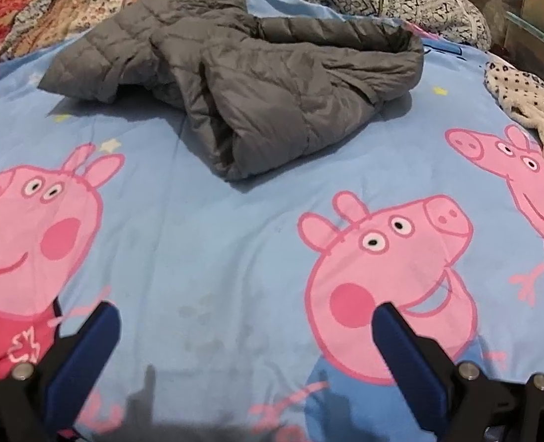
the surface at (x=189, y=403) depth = 16 centimeters
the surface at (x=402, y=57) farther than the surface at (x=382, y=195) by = 5 centimeters
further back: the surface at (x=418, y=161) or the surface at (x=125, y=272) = the surface at (x=418, y=161)
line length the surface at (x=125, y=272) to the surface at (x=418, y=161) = 30 centimeters
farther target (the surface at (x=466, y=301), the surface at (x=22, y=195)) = the surface at (x=22, y=195)
